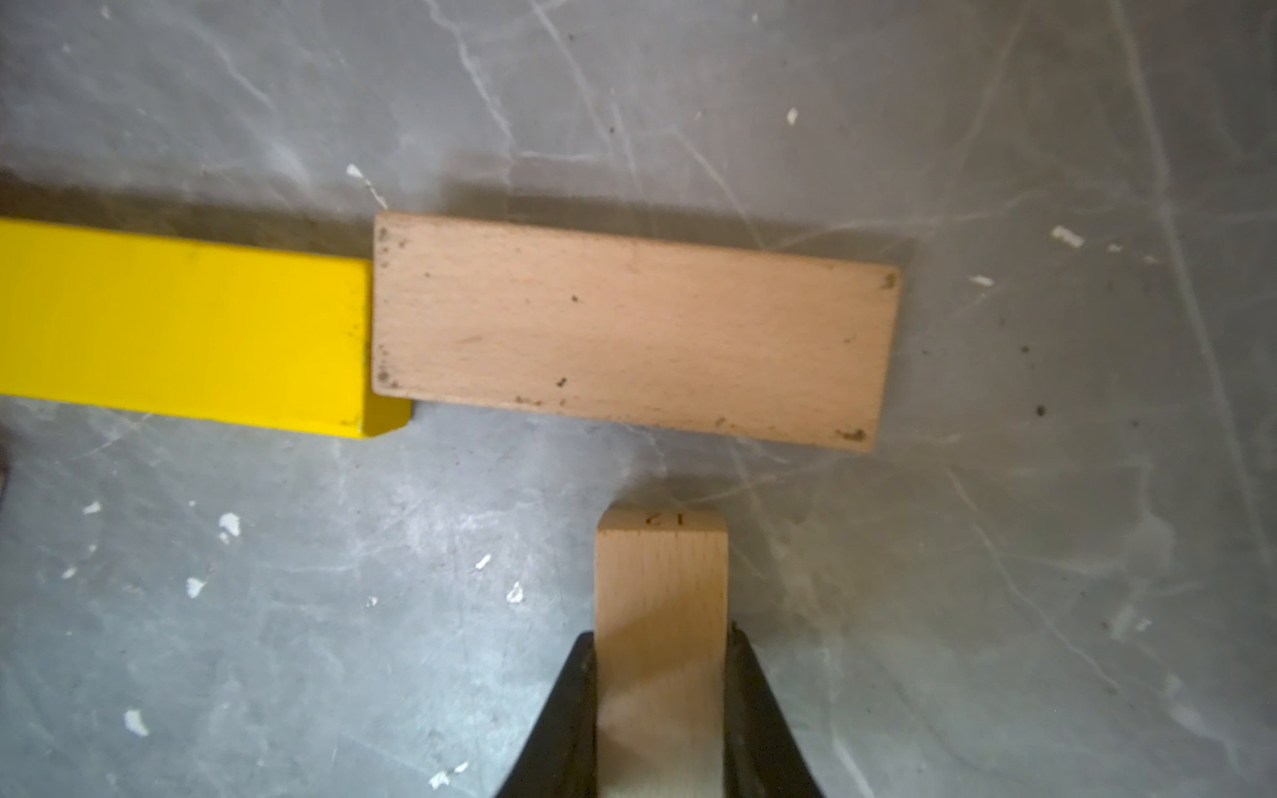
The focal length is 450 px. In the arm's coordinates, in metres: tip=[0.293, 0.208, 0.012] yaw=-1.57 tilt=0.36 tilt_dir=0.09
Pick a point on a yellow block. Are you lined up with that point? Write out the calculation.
Yellow block: at (140, 322)
Spot straight below the gripper: (655, 658)
Gap right in the picture: about -0.094 m
Gap up in the picture: about 0.065 m
Picture right, in the arm's axes = (cos(yaw), sin(yaw)) = (cos(-1.57), sin(-1.57)) = (0.001, -1.000)
Picture up, in the arm's axes = (-sin(yaw), cos(yaw)) = (1.000, 0.001)
Move = gap right * picture right + gap up * picture up = -0.094 * (0.001, -1.000) + 0.065 * (1.000, 0.001) = (0.065, 0.094) m
New position = tip + move = (0.293, 0.208) + (0.065, 0.094) = (0.358, 0.302) m
Length of the move = sqrt(0.065^2 + 0.094^2) = 0.114 m
Lined up (within 0.02 m)? 0.114 >= 0.02, so no
